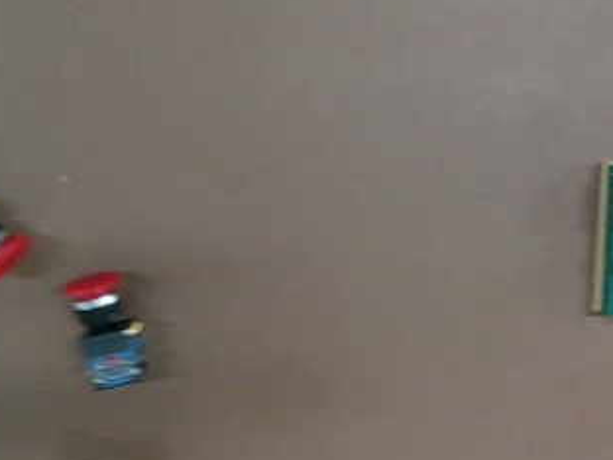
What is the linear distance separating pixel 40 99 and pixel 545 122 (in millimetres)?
361

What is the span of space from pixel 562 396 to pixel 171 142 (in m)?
0.362

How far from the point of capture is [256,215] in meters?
0.568

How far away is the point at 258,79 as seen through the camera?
555mm

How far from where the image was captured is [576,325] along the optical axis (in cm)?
58.8

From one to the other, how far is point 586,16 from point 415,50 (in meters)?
0.134

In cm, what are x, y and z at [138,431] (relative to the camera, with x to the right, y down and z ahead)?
(-12.4, 15.1, 58.6)

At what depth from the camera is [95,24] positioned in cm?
54.7

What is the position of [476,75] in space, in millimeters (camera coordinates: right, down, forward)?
(127, -115, 560)

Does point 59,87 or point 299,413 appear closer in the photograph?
point 59,87

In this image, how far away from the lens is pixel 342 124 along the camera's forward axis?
56.1 centimetres

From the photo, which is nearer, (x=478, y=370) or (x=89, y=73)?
(x=89, y=73)

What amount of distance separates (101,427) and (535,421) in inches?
13.26

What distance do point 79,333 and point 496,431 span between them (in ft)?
1.075

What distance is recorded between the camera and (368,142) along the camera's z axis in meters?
0.564

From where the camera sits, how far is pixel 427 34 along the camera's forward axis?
0.555 meters

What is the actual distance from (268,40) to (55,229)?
0.655 feet

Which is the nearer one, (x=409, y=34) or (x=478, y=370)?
(x=409, y=34)

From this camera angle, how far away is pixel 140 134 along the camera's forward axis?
558 mm

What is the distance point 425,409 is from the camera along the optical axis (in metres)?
0.593

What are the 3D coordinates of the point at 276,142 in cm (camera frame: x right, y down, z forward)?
(-2.0, -6.3, 56.2)
